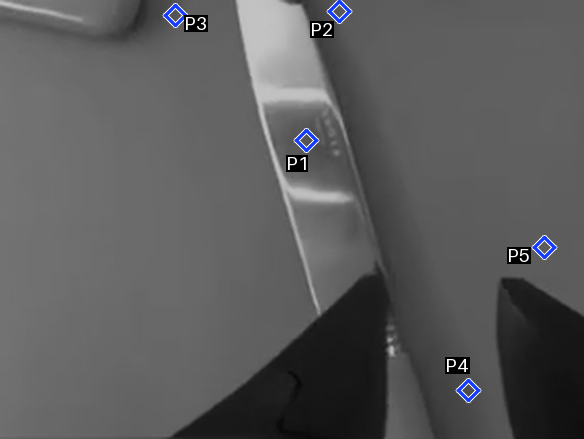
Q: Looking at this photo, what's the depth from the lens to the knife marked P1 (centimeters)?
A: 15.0
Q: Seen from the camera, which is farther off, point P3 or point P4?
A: point P3
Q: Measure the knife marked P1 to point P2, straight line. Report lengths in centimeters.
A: 3.1
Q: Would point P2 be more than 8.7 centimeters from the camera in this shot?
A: yes
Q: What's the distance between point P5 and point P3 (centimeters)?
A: 10.1
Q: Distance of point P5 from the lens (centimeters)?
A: 13.6
